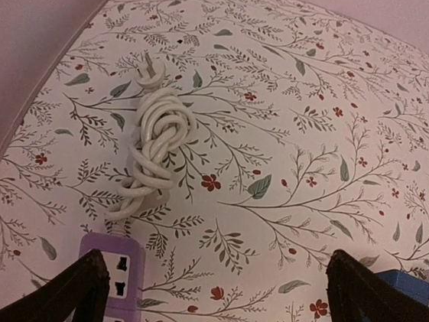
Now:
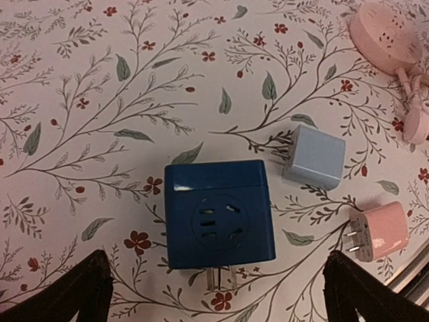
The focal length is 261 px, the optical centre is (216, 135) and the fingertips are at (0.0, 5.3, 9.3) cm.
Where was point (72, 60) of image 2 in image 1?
[306, 136]
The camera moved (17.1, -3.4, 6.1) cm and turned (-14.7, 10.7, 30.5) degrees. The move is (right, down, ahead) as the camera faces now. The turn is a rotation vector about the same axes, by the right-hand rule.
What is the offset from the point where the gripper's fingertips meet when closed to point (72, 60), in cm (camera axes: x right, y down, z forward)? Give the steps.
Same point in image 1: (306, 136)
Lens distortion: too large to triangulate
Estimated depth: about 23.7 cm
Right of the camera: about -15.0 cm
Down from the camera: about -7.9 cm
Offset = (right, down, depth) - fingertips = (-15.0, -7.9, 23.7) - (0.0, 5.3, 9.3) = (-15.0, -13.2, 14.4) cm
Between the fingers? no
